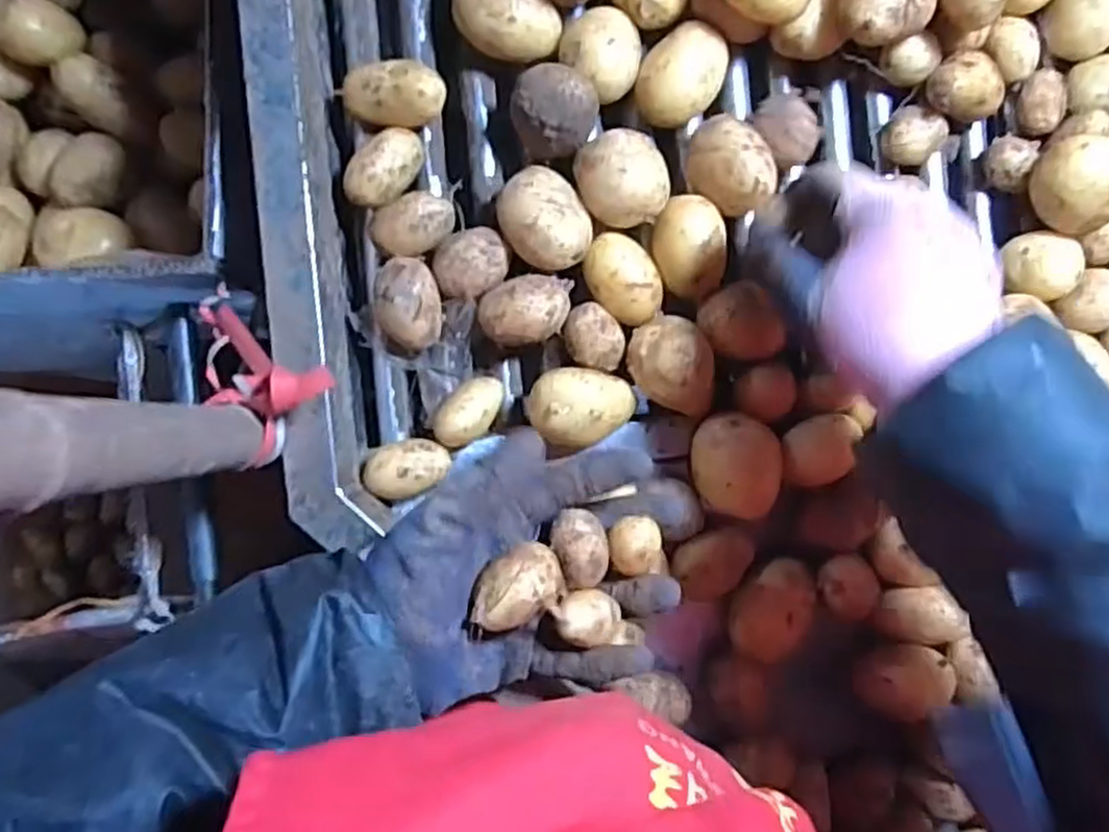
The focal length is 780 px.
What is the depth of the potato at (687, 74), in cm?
44.9
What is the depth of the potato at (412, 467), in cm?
42.5
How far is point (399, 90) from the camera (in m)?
0.410
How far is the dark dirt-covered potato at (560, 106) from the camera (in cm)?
43.0
